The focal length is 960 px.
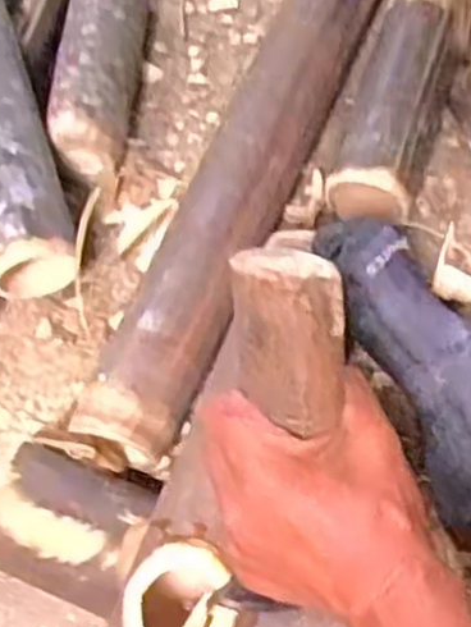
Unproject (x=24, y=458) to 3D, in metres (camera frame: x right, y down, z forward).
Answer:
(-0.127, 0.088, 0.582)

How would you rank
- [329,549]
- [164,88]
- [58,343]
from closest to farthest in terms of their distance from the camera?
[329,549]
[58,343]
[164,88]

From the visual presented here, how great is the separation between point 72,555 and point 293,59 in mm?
390

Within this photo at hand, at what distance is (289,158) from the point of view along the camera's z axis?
27.31 inches

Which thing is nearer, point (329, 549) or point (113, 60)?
point (329, 549)

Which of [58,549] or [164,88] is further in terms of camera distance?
[164,88]

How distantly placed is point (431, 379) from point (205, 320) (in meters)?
0.149

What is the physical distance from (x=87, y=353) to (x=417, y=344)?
9.33 inches

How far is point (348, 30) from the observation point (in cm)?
74.2

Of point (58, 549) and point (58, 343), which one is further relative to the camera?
point (58, 343)

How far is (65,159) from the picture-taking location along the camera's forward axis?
714 mm

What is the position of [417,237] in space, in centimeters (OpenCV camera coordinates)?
(13.3, -5.5, 69.9)

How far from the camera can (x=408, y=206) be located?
683 mm

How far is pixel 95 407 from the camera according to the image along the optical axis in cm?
58.1

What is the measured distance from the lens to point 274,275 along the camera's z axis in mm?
403

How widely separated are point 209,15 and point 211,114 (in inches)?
3.97

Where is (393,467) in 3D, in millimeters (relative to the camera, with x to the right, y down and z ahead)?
(72, 71, 434)

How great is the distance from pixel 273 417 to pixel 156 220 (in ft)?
0.992

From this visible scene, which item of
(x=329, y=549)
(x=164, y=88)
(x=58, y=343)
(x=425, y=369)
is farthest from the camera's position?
(x=164, y=88)

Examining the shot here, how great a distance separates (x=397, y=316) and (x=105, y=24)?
346mm

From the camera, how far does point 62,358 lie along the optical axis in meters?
0.663

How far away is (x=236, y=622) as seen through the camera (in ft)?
1.617

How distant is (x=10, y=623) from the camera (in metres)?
0.582
